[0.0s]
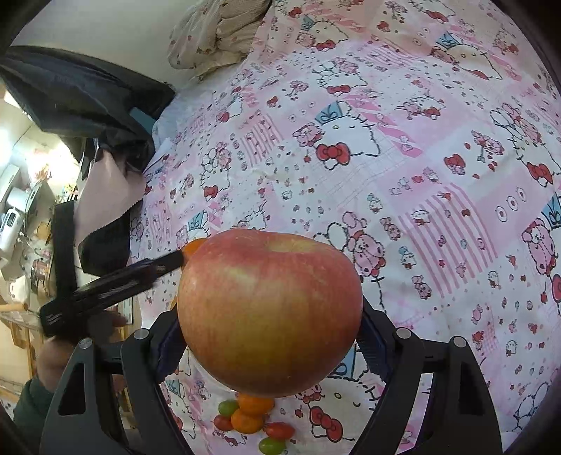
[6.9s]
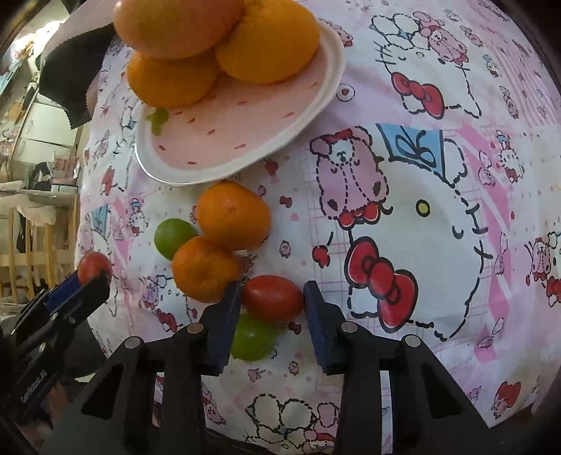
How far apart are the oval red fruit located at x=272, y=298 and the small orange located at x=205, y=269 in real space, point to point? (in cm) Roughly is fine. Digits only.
4
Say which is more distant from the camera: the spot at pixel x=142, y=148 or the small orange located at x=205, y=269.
spot at pixel x=142, y=148
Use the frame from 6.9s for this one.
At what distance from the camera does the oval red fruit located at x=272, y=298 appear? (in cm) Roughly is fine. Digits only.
12
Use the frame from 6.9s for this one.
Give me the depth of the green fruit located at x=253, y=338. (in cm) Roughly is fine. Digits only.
12
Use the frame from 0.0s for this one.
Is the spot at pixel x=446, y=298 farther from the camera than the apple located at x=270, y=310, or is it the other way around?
spot at pixel x=446, y=298
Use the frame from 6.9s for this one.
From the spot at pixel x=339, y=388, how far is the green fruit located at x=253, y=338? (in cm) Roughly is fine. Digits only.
7
